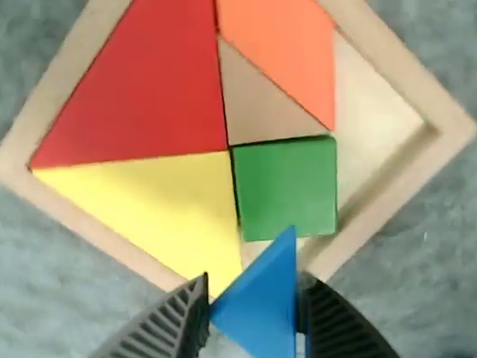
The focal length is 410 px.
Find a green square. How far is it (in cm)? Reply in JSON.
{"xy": [288, 187], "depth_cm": 13.5}
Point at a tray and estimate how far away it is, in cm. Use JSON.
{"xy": [442, 138], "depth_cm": 13.5}
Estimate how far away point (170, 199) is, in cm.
13.4
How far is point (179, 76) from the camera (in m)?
0.117
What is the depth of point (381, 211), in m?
0.146
